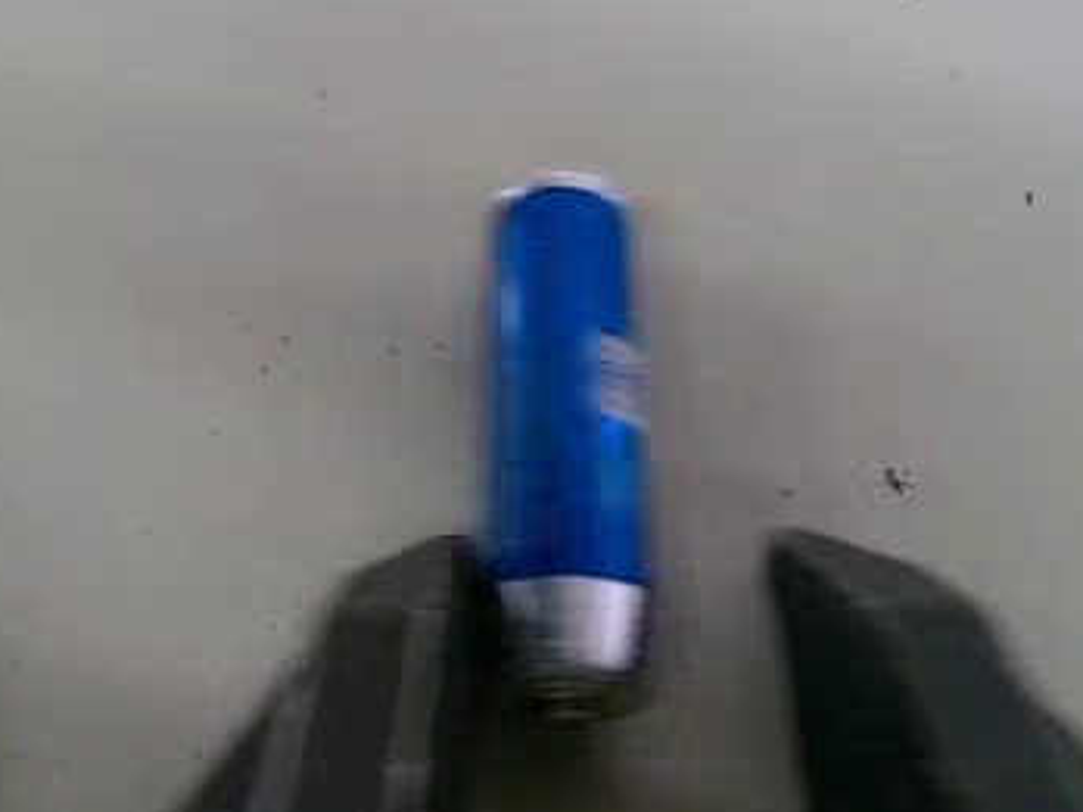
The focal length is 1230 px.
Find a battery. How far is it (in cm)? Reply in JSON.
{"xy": [564, 434], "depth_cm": 10.0}
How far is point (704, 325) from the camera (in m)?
0.121
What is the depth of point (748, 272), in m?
0.124
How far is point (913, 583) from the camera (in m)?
0.084
